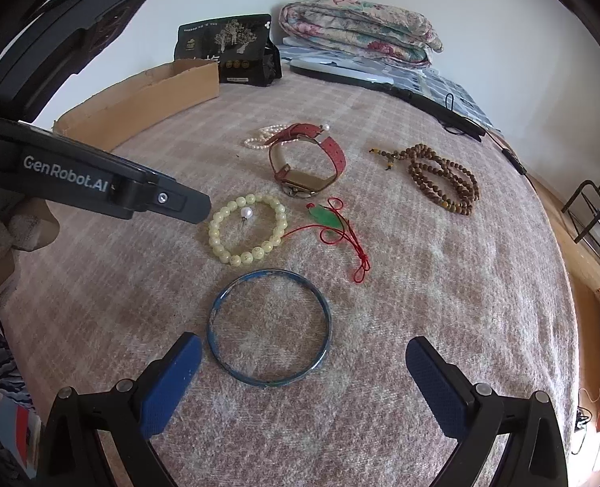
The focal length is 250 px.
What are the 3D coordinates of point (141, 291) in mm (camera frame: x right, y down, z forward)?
(-105, 30, 136)

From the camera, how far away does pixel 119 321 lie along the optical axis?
122mm

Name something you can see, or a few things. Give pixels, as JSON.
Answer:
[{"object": "thin blue metal bangle", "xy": [268, 327]}]

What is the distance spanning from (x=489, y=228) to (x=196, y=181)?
11.39 inches

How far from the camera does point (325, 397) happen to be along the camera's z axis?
11.0 cm

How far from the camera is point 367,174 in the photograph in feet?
0.73

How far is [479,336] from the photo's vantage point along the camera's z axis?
131 millimetres

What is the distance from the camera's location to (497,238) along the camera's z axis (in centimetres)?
19.4

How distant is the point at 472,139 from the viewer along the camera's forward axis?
0.36 metres

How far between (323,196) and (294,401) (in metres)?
0.15

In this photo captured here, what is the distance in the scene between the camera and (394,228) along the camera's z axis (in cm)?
18.4

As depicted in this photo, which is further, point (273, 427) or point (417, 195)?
point (417, 195)

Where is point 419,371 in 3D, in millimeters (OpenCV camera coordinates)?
(51, 53, 85)

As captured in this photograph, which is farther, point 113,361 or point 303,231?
point 303,231

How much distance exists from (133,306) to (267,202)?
124 mm

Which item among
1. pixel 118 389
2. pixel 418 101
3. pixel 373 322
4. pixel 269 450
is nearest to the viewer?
pixel 118 389

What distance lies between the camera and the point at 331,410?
0.10 m

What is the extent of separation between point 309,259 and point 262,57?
0.39 metres
